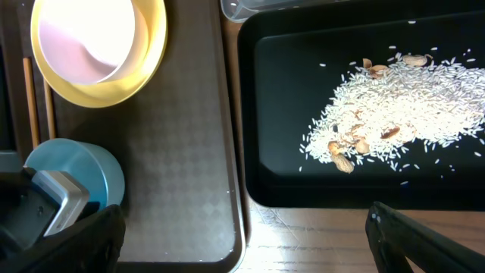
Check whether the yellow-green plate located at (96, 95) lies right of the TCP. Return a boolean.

false

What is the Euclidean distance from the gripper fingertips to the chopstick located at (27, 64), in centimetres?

approx. 39.4 cm

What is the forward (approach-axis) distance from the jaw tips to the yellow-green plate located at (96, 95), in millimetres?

approx. 228 mm

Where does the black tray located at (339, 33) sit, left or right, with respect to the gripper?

right

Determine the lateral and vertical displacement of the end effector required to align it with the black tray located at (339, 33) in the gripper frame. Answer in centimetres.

10.1 cm to the right / 6.2 cm up

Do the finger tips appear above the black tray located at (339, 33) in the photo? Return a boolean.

false

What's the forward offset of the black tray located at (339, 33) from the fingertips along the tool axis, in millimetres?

approx. 203 mm

